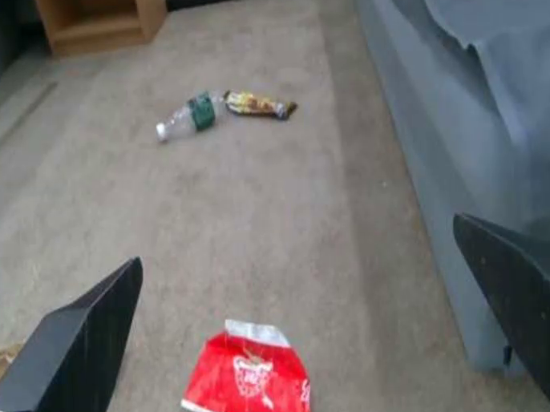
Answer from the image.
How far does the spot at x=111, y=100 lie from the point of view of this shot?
119.0 centimetres

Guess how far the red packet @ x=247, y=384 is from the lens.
49.8 centimetres

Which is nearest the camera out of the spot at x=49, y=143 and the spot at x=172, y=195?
the spot at x=172, y=195

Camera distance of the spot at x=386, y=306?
58.9 centimetres

